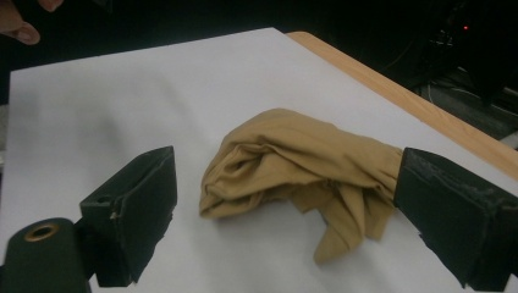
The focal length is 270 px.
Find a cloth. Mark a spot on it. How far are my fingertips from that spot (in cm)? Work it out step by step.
Where the fingertips would meet: pixel (279, 161), depth ≈ 11.2 cm
Cloth: pixel (288, 158), depth ≈ 22.2 cm
Ahead = object depth - fingertip depth = 22.2 - 11.2 = 11.0 cm
Right of the fingertips ≈ 1.6 cm
Down from the fingertips ≈ 0.3 cm
Straight-line distance = √(ahead² + right² + down²) = √(11.0² + 1.6² + 0.3²) = 11.1 cm
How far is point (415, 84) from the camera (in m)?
1.67
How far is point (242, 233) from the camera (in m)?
0.24
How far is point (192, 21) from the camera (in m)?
0.64
